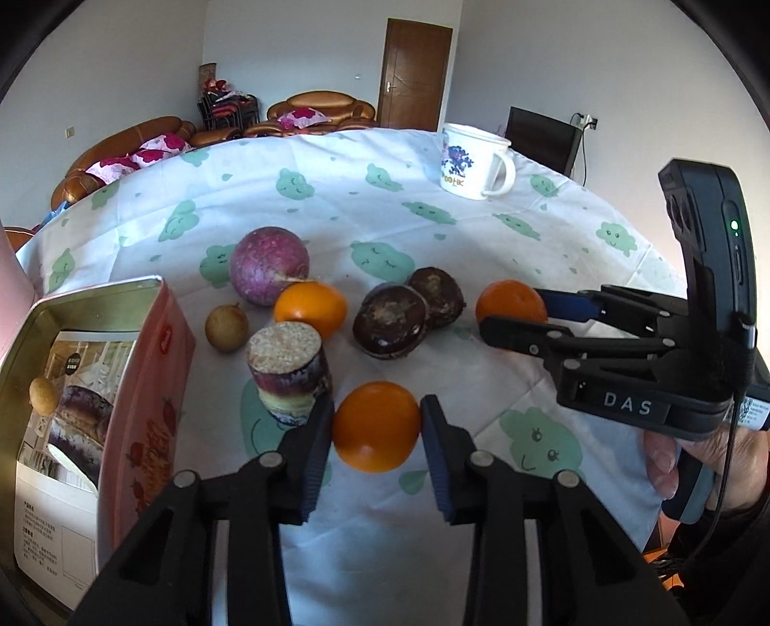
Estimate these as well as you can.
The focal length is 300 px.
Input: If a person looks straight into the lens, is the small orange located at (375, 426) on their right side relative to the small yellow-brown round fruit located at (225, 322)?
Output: No
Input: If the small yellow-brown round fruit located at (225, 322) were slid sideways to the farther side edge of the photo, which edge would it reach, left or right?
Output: Right
